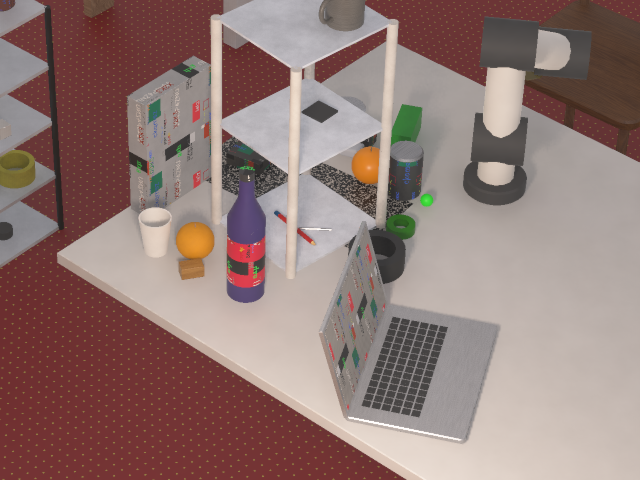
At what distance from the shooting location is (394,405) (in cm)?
386.6

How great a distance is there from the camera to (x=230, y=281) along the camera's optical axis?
160.73 inches

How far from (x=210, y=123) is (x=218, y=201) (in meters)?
0.18

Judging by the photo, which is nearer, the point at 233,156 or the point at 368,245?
the point at 368,245

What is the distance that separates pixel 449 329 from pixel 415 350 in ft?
0.31

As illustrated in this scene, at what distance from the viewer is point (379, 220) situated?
14.050 ft

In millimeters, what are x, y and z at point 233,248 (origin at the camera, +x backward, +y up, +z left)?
(-4022, -17, 169)

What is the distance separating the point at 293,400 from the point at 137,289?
43.9 centimetres

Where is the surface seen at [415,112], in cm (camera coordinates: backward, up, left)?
(-452.8, 28.0, -21.0)

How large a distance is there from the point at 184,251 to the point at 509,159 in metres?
0.71

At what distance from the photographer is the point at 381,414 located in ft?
12.62

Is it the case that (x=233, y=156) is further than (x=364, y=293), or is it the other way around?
(x=233, y=156)

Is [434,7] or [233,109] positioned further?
[434,7]

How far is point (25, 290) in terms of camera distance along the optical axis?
5292 mm

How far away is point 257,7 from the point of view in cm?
401.2

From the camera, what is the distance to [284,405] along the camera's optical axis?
4991mm

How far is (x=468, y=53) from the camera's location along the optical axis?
20.341 feet
